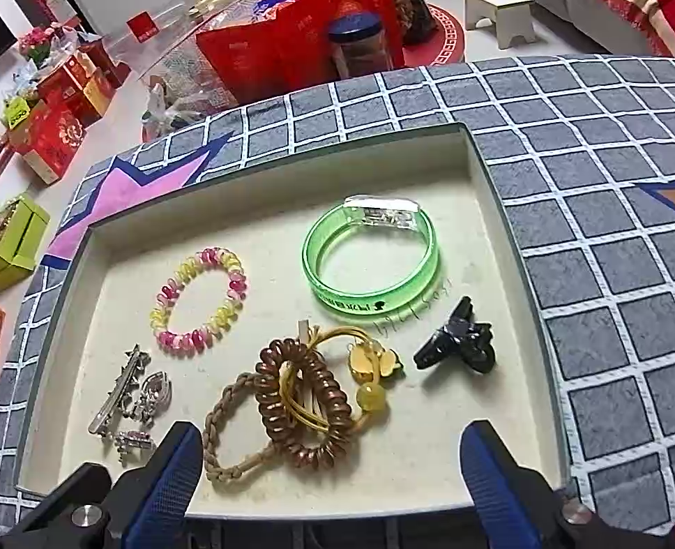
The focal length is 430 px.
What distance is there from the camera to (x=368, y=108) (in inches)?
13.56

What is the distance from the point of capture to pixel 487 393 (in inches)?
7.11

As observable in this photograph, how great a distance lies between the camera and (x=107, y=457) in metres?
0.213

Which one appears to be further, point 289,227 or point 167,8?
point 167,8

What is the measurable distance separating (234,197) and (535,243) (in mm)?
194

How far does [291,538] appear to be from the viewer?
6.56 inches

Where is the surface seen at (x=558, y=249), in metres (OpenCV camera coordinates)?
(0.123, -0.016, 0.217)

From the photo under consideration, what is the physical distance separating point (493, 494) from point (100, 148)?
225.0 centimetres

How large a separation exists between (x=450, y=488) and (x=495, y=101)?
0.287 meters

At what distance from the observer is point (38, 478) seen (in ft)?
0.640

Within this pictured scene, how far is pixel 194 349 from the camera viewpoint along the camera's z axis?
238 mm

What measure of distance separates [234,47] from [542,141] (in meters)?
0.546

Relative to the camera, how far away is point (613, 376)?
16.9 cm

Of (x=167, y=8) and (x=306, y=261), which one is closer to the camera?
(x=306, y=261)

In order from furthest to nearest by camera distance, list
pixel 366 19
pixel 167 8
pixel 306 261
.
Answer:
pixel 167 8
pixel 366 19
pixel 306 261

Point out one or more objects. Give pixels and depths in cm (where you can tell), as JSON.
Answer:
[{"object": "cream tray", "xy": [509, 401], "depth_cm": 17.6}, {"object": "coil hair tie", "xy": [306, 416]}, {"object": "grey checked cloth", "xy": [655, 401], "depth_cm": 15.4}]

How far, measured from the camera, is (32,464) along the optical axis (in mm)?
197

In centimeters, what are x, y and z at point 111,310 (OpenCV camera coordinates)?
(-16.6, 2.4, 28.4)
